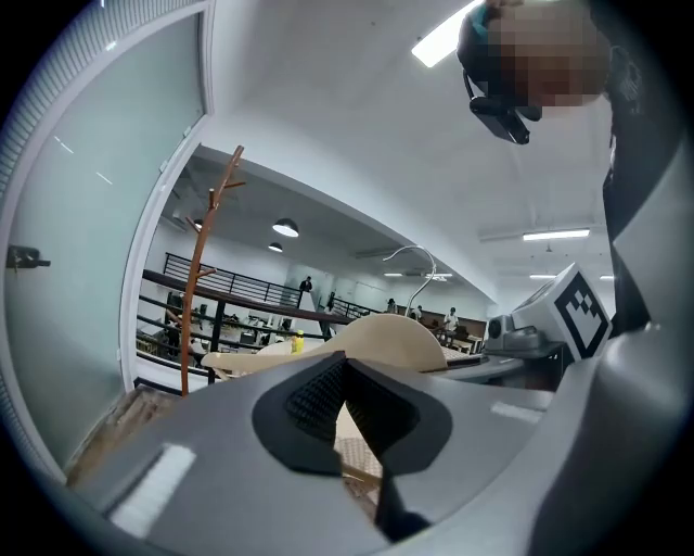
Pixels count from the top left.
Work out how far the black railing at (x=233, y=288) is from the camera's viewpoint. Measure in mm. Approx. 6242 mm.
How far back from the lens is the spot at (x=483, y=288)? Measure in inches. Approx. 158.2 in.
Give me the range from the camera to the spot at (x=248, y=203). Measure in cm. Approx. 486.8 cm.
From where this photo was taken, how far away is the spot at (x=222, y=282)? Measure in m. Approx. 6.079 m.
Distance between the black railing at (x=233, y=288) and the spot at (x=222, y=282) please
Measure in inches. Approx. 21.5 in.
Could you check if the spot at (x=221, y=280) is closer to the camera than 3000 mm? No.
